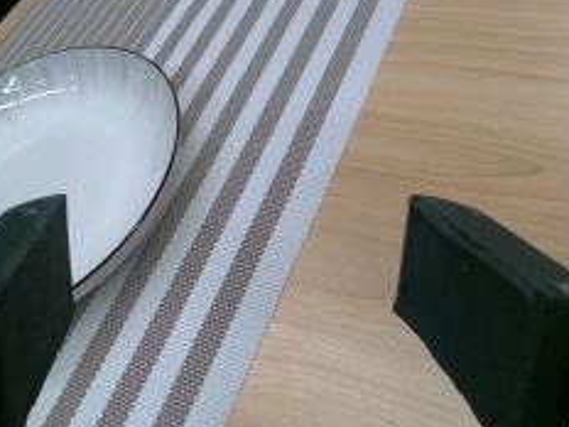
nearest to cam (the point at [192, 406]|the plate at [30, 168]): point at [192, 406]
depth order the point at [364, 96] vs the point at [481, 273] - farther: point at [364, 96]
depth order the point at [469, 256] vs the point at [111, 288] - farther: point at [111, 288]
